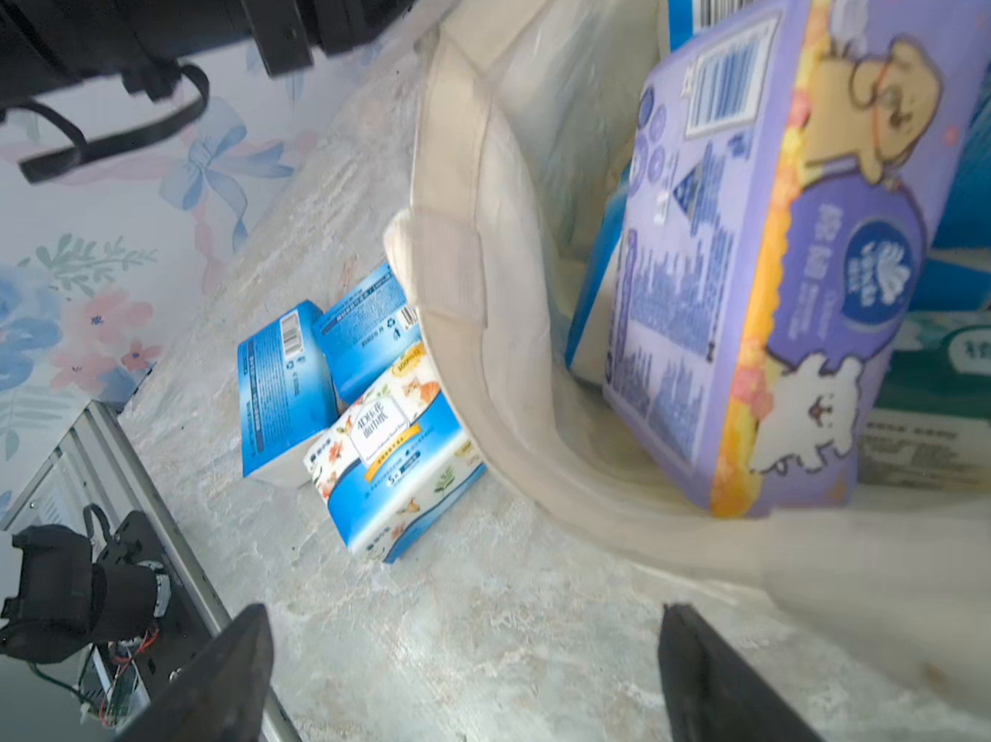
If the column index for the lilac pack at (807,112) were accidentally copied from the blue pack at (284,375), would it be too large or too small, with columns numbered left to right? Answer: Too small.
Sorting items by how far they are from the camera, farthest first, does the blue pack at (284,375) come after the lilac pack at (807,112)? Answer: No.
The lilac pack at (807,112) would vanish from the frame earliest under a pan in which direction, left or right? Answer: Left.
Is the blue pack at (284,375) closer to the image's right edge than to its left edge? Answer: No.
